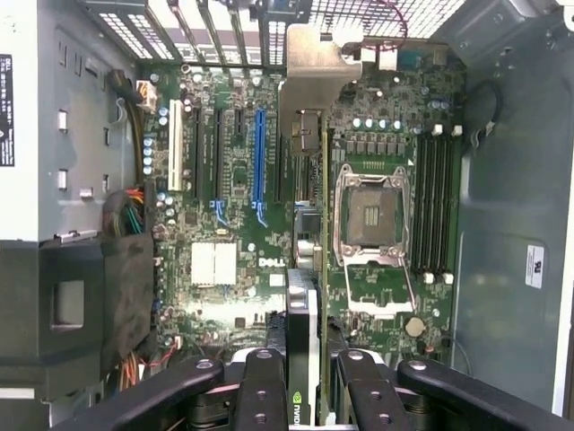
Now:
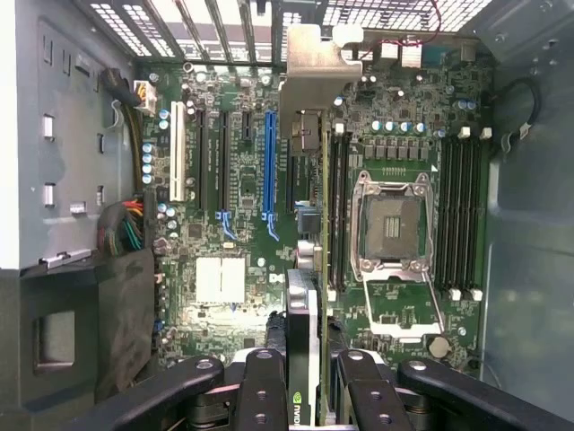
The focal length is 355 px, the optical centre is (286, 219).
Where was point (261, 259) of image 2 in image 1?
[251, 245]
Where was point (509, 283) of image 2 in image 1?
[478, 267]
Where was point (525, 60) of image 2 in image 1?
[488, 65]
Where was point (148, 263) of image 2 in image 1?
[148, 246]
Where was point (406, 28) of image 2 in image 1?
[386, 34]
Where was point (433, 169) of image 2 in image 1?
[410, 163]
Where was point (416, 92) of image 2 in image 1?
[394, 92]
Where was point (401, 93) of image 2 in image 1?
[380, 94]
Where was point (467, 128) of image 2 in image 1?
[439, 126]
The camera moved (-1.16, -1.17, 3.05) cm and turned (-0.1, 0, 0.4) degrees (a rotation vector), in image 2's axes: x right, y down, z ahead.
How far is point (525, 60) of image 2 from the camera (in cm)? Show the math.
Match in image 1: (488, 65)
Lens distortion: small
With the camera's turn undone = (488, 65) rotated by (0.1, 0, -0.4) degrees = (487, 63)
Disparity in x = 487 - 525 = -38 px
Pixels from centre = 487 - 286 = 201 px
Depth = (focal length × move right - pixels from centre × move ahead) / disparity = (355 × (-1.16) - 201 × 3.05) / (-38) = (-411.8 - 613.05) / (-38) = -1024.85 / (-38) = 27.0 cm
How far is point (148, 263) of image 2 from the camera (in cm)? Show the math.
Match in image 1: (148, 246)
Lens distortion: small
With the camera's turn undone = (148, 246) rotated by (0.1, 0, -0.4) degrees = (148, 246)
Disparity in y = 246 - 263 = -17 px
Pixels from centre = 246 - 219 = 27 px
Depth = (focal length × move down - pixels from centre × move ahead) / disparity = (355 × (-1.17) - 27 × 3.05) / (-17) = (-415.35 - 82.35) / (-17) = -497.7 / (-17) = 29.3 cm
